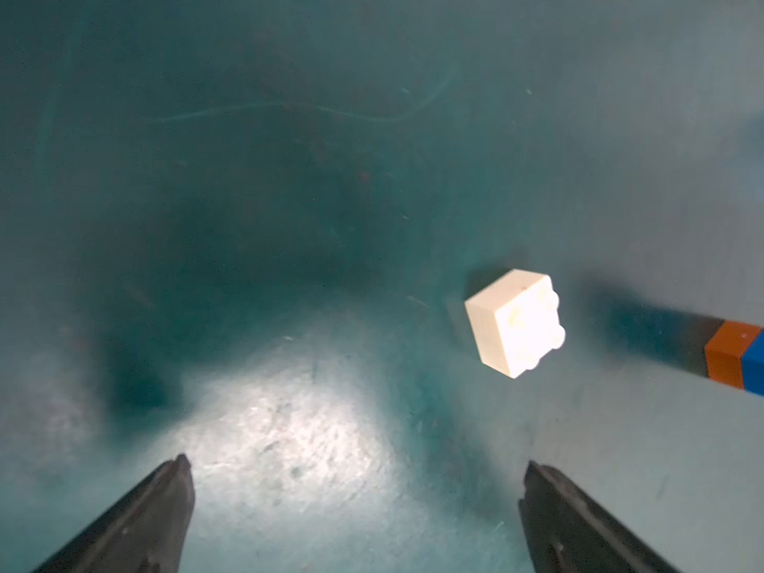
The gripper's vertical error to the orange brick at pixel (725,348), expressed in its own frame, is 0.053 m down.
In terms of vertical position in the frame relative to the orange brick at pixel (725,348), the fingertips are further down.
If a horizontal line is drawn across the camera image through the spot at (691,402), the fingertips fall below it.
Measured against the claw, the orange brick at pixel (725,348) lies right.
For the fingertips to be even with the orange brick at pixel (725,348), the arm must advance 0.133 m.
